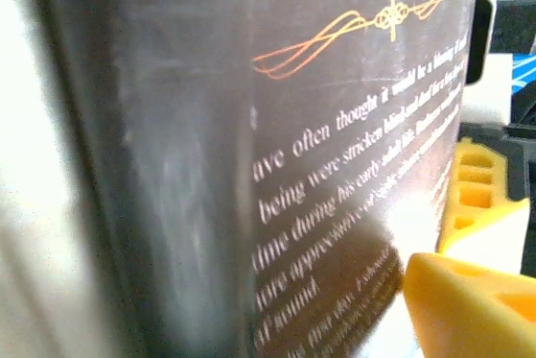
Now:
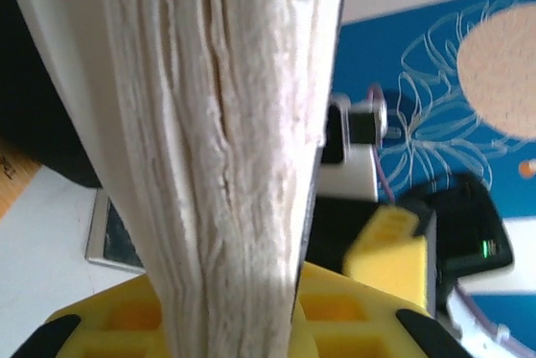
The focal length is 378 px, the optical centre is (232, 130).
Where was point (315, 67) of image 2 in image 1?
moved
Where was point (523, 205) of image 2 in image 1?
out of view
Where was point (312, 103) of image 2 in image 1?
moved
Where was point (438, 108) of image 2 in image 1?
hidden
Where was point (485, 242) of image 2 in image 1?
out of view
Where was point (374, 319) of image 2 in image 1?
on the gripper
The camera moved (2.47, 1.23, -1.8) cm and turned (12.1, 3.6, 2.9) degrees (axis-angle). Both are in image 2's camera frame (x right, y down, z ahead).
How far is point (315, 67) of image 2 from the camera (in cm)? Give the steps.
In image 1: it moved, so can't triangulate
Depth by eye ≈ 5.2 cm
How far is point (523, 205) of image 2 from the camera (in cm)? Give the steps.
In image 1: out of view, so can't triangulate
Depth by eye ≈ 65.2 cm
